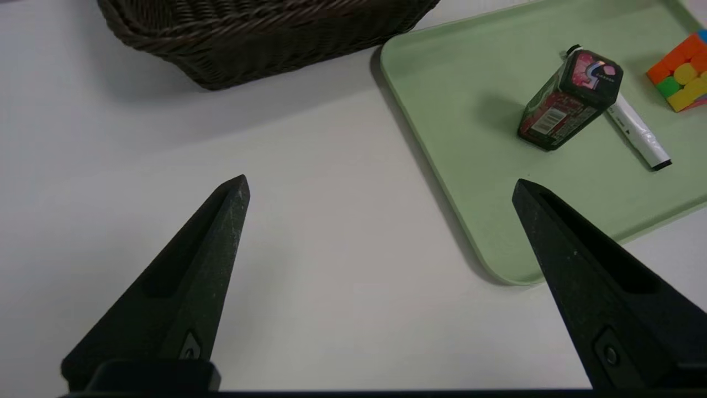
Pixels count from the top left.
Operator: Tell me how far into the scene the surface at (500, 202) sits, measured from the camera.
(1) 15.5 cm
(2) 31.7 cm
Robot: (2)
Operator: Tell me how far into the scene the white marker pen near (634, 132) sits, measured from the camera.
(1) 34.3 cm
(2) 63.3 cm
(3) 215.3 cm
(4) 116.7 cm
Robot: (1)
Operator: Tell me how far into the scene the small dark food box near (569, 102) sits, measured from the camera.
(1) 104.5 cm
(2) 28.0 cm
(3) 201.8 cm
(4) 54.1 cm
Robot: (2)
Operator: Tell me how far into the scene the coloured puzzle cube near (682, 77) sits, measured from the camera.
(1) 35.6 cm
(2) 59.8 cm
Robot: (1)
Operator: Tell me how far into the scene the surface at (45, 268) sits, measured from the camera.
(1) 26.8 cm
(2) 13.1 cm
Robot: (1)
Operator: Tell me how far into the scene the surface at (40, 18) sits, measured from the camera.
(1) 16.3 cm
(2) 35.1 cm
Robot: (2)
